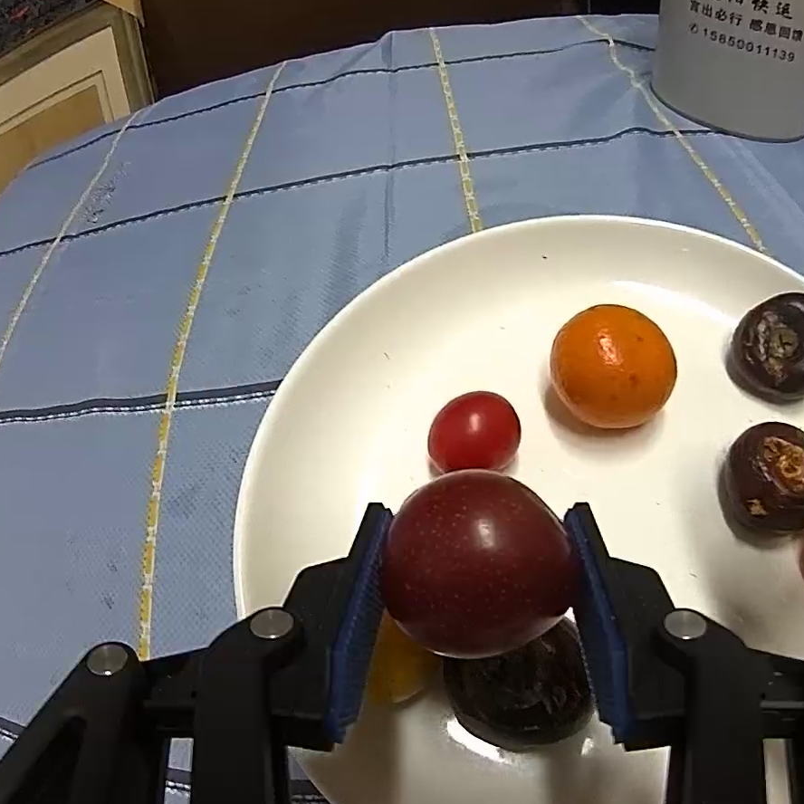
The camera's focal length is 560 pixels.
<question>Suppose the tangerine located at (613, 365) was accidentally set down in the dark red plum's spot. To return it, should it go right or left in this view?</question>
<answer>Right.</answer>
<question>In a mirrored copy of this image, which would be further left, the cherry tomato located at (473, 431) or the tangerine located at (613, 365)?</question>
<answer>The tangerine.</answer>
